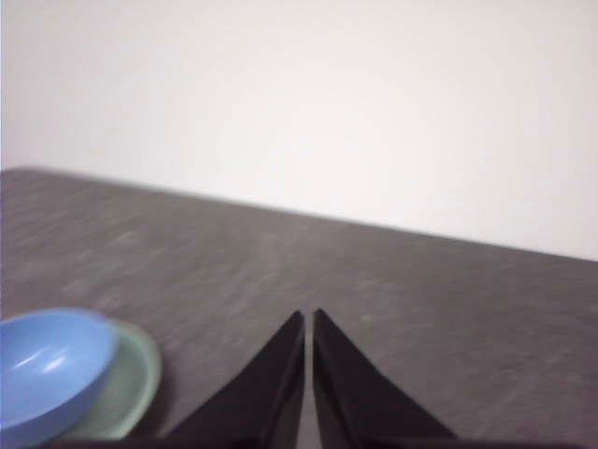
the spot at pixel (x=562, y=136) distance from lens - 0.633m
closer one (the spot at pixel (x=570, y=65), the blue bowl at pixel (x=48, y=369)) - the blue bowl at pixel (x=48, y=369)
the spot at pixel (x=400, y=367)-to-spot at pixel (x=244, y=191) depth gap - 0.365m
the green plate at pixel (x=135, y=379) z-depth - 0.406m
3D distance between the spot at pixel (x=570, y=65) and the blue bowl at pixel (x=48, y=369) - 0.738m
distance from camera to the spot at pixel (x=103, y=149) - 0.861m
estimated depth of the spot at pixel (x=519, y=200) - 0.690m
